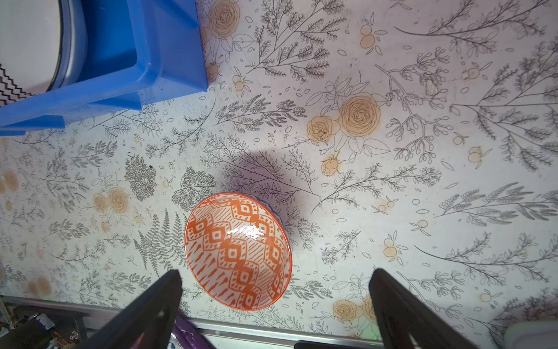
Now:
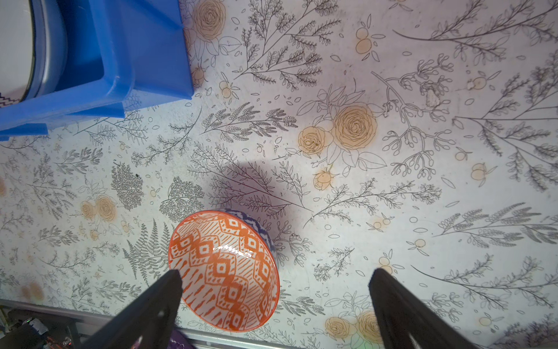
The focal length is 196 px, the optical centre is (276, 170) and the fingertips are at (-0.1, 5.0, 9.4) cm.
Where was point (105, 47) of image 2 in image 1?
[138, 38]
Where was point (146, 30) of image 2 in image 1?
[170, 26]
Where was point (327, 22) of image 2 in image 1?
[333, 20]
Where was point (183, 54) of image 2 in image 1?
[199, 50]
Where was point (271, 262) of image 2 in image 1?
[282, 245]
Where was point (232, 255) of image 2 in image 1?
[243, 241]
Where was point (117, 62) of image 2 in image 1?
[149, 51]
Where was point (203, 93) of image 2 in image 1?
[216, 87]
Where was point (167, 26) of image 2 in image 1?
[186, 23]
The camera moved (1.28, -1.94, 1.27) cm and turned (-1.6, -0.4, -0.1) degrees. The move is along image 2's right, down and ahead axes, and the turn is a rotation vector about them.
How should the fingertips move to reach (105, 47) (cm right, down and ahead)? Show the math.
Match in image 1: (138, 38)
Lens distortion: small
With the camera's turn undone = (138, 38) rotated by (1.6, 0.4, 0.1) degrees = (138, 30)
Disparity in x = 138 − 105 = 33 px
Pixels from centre = 138 − 276 = -138 px
Depth = (focal length × move right − pixels from centre × move ahead) / disparity = (196 × 1.28 − (-138) × 1.27) / 33 = (250.88 − (-175.26)) / 33 = 426.14 / 33 = 12.9 cm
Right of the camera ≈ -11.2 cm
Down from the camera ≈ -7.6 cm
From the fingertips = (right, down, depth) − fingertips = (-11.2, -7.6, 12.9) − (-0.1, 5.0, 9.4) = (-11.1, -12.6, 3.5) cm
Between the fingers? no
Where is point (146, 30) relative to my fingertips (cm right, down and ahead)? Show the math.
Match in image 1: (170, 26)
Lens distortion: small
With the camera's turn undone = (170, 26) rotated by (1.6, 0.4, 0.1) degrees = (170, 18)
Disparity in x = 170 − 146 = 24 px
Pixels from centre = 170 − 276 = -106 px
Depth = (focal length × move right − pixels from centre × move ahead) / disparity = (196 × 1.28 − (-106) × 1.27) / 24 = (250.88 − (-134.62)) / 24 = 385.5 / 24 = 16.1 cm
Right of the camera ≈ -10.7 cm
Down from the camera ≈ -10.7 cm
From the fingertips = (right, down, depth) − fingertips = (-10.7, -10.7, 16.1) − (-0.1, 5.0, 9.4) = (-10.6, -15.7, 6.7) cm
Between the fingers? no
